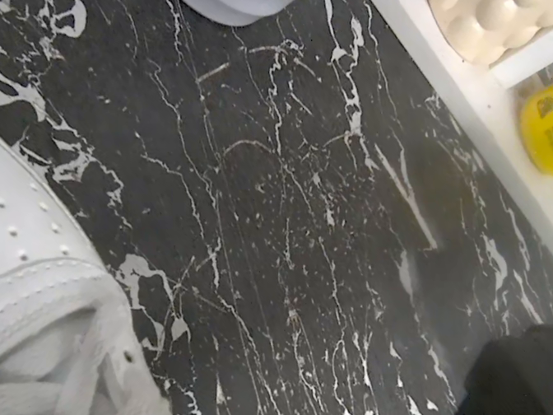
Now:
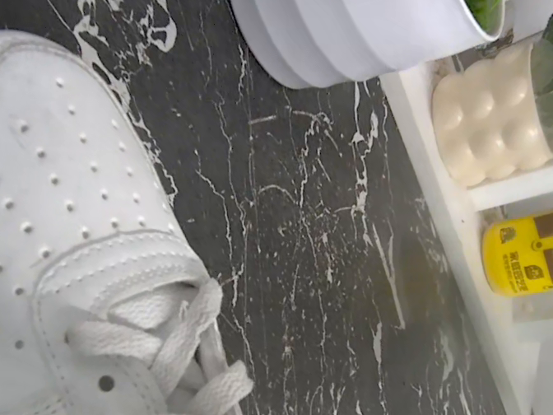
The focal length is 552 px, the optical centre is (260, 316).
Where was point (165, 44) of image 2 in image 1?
[75, 29]
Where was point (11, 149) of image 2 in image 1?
out of view
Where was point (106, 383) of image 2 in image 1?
out of view
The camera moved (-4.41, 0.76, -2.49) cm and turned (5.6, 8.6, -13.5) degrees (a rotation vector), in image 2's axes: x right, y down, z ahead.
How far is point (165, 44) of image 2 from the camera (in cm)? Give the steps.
In image 1: (75, 29)
Lens distortion: small, but non-square pixels can throw off triangulation
Depth by eye ≈ 26.2 cm
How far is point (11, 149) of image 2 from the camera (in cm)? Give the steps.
In image 1: out of view, so can't triangulate
Depth by eye ≈ 14.2 cm
